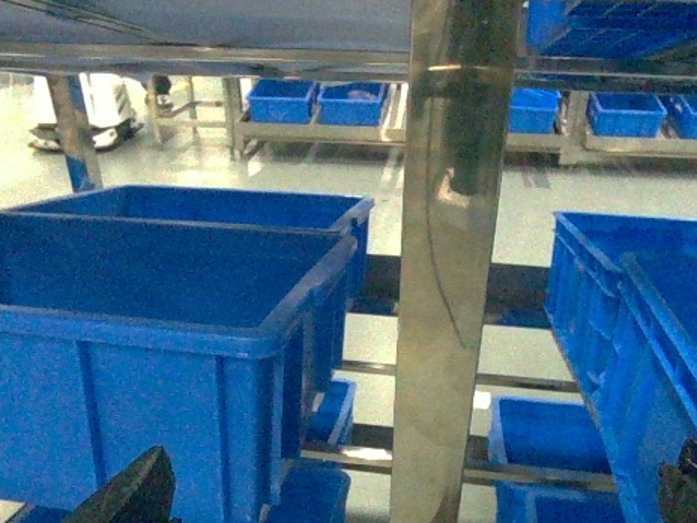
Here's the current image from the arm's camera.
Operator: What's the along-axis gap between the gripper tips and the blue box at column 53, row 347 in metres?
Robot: 0.274 m
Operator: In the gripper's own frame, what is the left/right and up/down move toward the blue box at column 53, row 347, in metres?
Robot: Left by 0.226 m / down by 0.161 m
